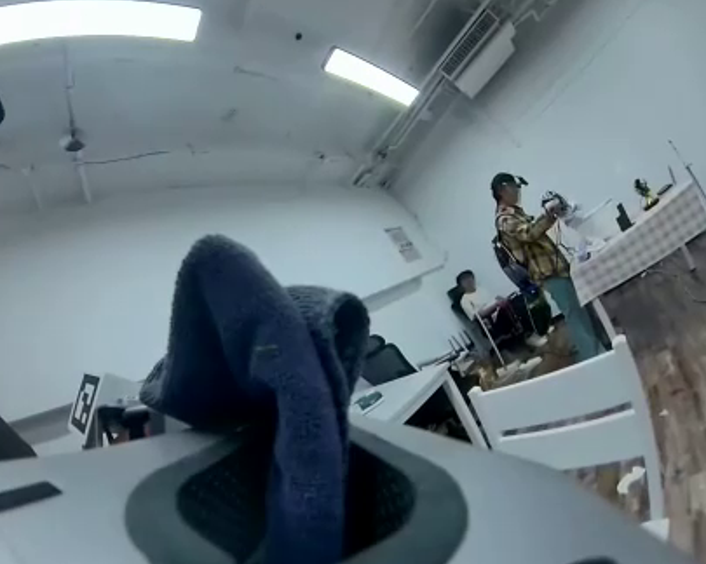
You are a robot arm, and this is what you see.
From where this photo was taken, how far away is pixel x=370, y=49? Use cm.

Roughly 220.3 centimetres.

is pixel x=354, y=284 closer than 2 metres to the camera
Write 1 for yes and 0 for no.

0

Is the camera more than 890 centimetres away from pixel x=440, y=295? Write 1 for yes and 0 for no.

0

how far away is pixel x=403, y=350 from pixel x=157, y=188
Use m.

approx 2.853 metres

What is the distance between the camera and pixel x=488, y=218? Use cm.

Around 332.4 centimetres.

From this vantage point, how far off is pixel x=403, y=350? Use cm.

Somewhere near 272.2 centimetres.

